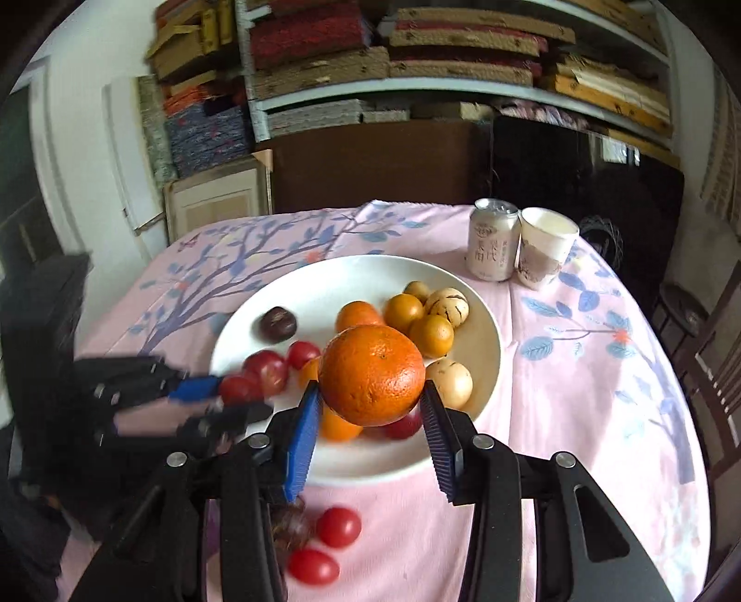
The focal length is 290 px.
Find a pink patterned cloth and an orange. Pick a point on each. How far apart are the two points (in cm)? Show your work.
Pink patterned cloth: pixel (587, 383), depth ≈ 20.1 cm
Orange: pixel (371, 371), depth ≈ 10.5 cm
Gap in the image plane ≈ 20.1 cm
Depth gap = 20.1 - 10.5 = 9.6 cm
Distance = √(gap in the image plane² + depth gap²) = √(20.1² + 9.6²) = 22.3 cm
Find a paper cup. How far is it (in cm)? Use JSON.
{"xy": [549, 235], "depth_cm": 25.5}
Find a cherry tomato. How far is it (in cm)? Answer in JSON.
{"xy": [338, 527], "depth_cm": 13.6}
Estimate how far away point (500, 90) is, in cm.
72.3
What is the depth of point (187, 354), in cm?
28.2
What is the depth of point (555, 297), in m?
0.29
